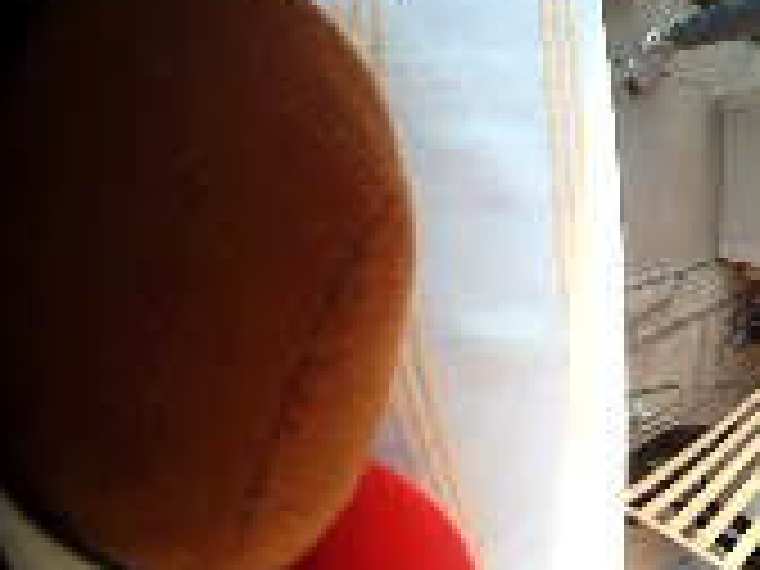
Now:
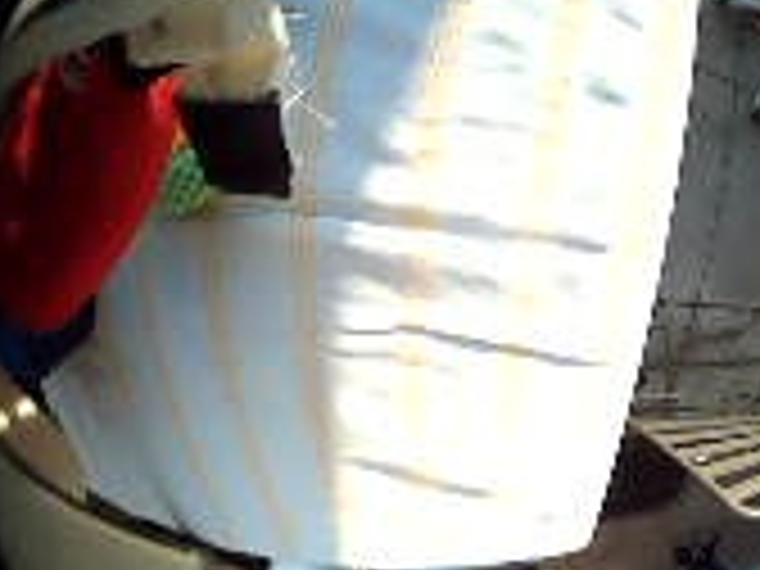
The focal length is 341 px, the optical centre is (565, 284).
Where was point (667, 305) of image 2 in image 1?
hidden
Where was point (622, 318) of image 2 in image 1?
[601, 537]
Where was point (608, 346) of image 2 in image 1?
[594, 559]
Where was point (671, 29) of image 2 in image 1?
[582, 170]
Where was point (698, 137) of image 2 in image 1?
hidden
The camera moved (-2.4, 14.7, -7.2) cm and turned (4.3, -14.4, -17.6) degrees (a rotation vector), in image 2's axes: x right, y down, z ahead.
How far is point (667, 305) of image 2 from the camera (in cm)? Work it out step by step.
Match in image 1: hidden, so can't triangulate
Depth ≈ 114.4 cm
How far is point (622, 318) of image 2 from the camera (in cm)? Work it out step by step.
Match in image 1: (601, 537)
Lens distortion: too large to triangulate
Depth ≈ 23.2 cm
